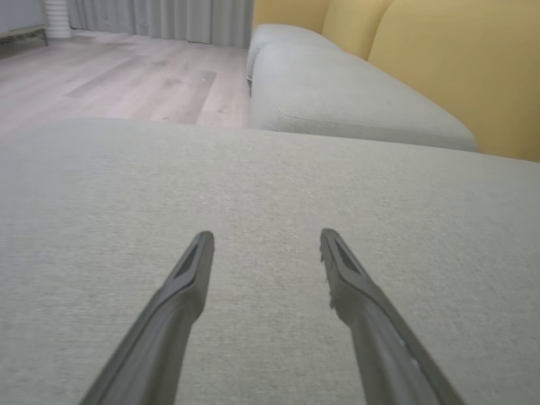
How far from the point at (161,185) is the point at (508,36)? In centimeters, please. Digits only.

94.2

Compute the depth of the point at (466,137) in camera coordinates. In centimeters, please. Digits only.

70.5

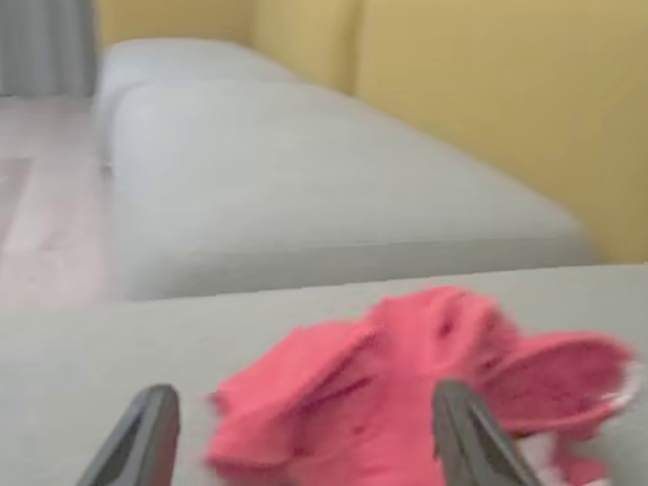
How far from the point at (50,271) is the point at (50,211)? In centimeters, please. Digits only.

42.0

Compute the depth of the point at (373,30) in camera coordinates. In centimeters, please. Digits only.

164.8

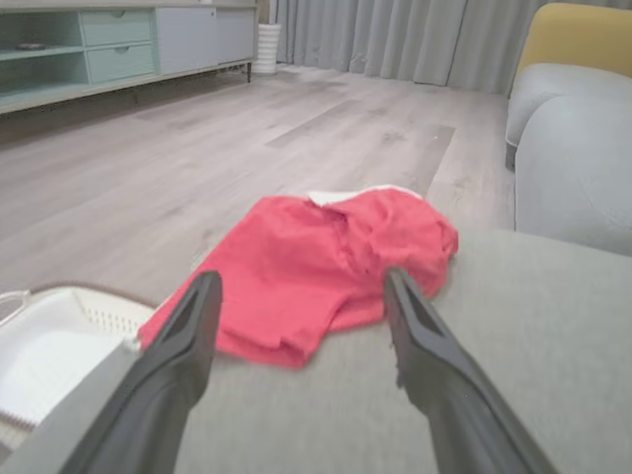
How far from the point at (520,209) is the point at (595,429)? In centimeters, please. Digits only.

93.3

Compute the depth of the point at (54,75) in camera coordinates. In centimeters, please. Digits only.

182.0

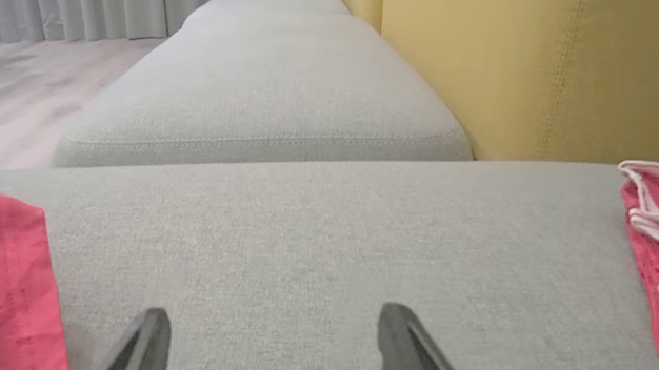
How far from the point at (352,350) is the point at (395,347)? In centimeters, please. Digits only.

14.1

Compute the depth of the point at (578,280) in camera coordinates. In centimeters, please. Digits only.

29.3

